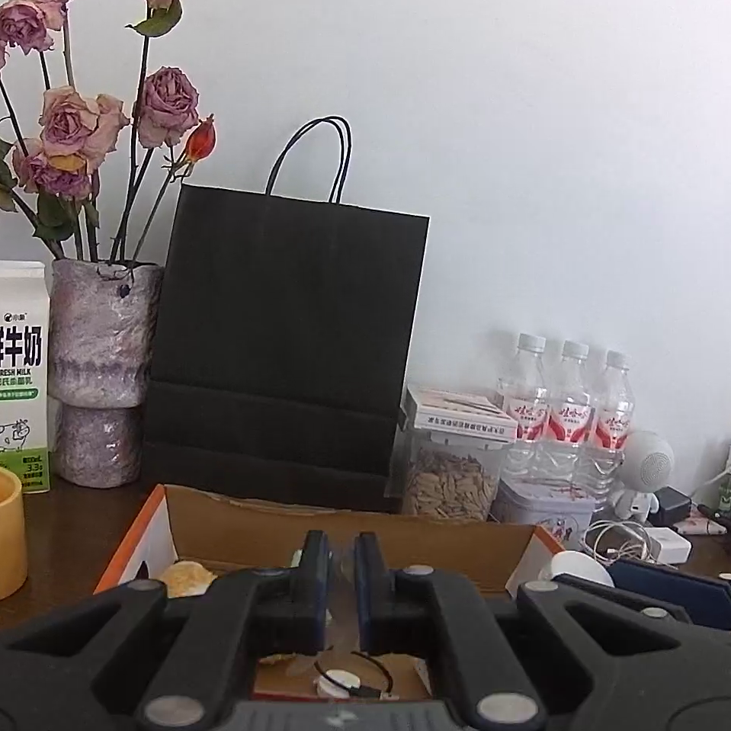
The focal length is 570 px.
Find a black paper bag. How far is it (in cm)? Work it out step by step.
Location: (285, 346)
Edges: (163, 286), (411, 325)
Apparent size = √((411 - 163)² + (325 - 286)²) = 251 px
True size ≈ 24.9 cm
Distance from the camera = focal length × true size / apparent size = 570 × 24.9 / 251 = 56.5 cm
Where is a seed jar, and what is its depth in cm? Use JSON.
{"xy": [450, 473], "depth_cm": 58.7}
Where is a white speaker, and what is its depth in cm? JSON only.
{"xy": [647, 468], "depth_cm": 66.2}
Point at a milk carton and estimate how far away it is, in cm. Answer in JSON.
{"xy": [15, 375], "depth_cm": 48.7}
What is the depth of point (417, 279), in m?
0.54
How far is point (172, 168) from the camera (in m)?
0.41
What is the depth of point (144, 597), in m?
0.09
